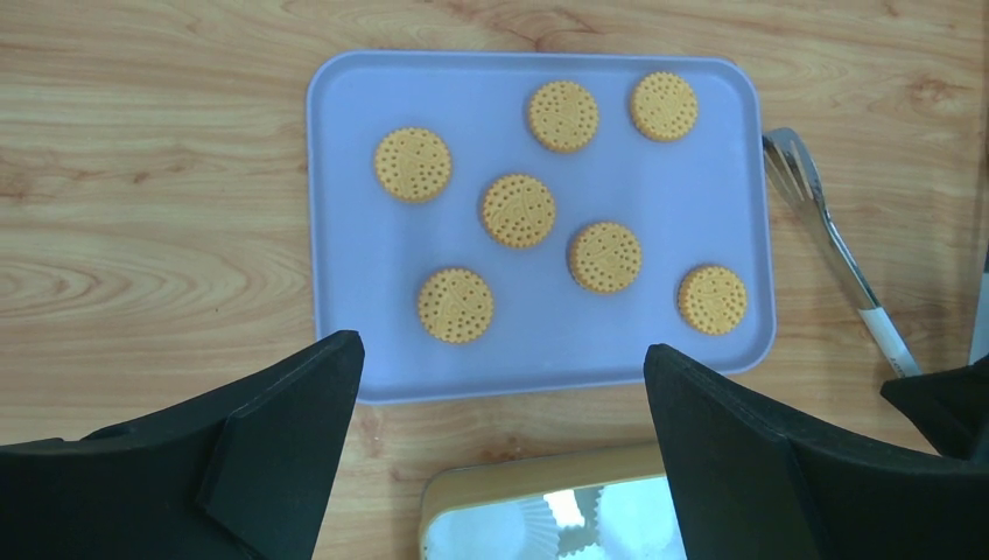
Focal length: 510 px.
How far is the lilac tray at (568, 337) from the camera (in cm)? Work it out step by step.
Actual size: about 31.5 cm
Opposite edges: (311, 230), (767, 210)
Apparent size = sqrt((767 - 311)^2 + (230 - 210)^2) = 456 px
Depth = focal length * actual size / apparent size = 510 * 31.5 / 456 = 35.2 cm
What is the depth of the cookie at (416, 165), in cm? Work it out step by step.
Actual size: about 4.8 cm
Opposite edges: (374, 165), (450, 165)
Apparent size = 450 - 374 = 76 px
Depth = focal length * actual size / apparent size = 510 * 4.8 / 76 = 32.2 cm
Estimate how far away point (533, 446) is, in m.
0.334
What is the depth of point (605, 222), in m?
0.338
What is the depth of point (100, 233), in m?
0.299
